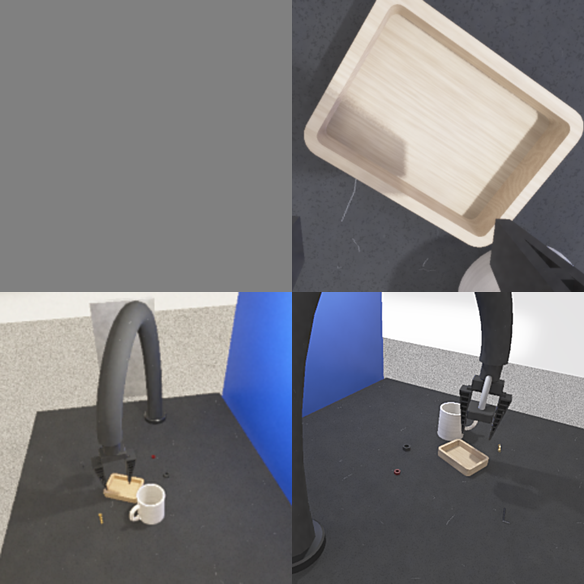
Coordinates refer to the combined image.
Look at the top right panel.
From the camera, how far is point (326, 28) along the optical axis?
12.3 cm

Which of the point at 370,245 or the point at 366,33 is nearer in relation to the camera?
the point at 366,33

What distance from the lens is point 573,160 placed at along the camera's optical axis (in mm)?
162

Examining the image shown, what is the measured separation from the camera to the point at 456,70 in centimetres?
13.6

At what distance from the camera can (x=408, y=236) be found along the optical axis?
0.159 m

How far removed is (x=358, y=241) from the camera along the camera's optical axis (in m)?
0.155

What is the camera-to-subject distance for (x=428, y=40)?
13.0cm

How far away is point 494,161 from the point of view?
0.497 feet

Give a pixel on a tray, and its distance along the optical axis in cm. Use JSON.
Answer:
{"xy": [440, 122], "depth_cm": 14.1}

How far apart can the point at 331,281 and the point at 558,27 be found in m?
0.192

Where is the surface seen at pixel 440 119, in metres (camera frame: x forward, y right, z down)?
(0.141, 0.001, -0.014)

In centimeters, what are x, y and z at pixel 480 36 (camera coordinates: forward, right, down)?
(13.7, 2.1, -5.5)

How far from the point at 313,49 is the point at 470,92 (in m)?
0.082

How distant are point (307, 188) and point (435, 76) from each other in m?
0.094

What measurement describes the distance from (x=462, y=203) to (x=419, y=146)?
0.042 metres

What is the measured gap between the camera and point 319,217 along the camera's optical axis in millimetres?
147
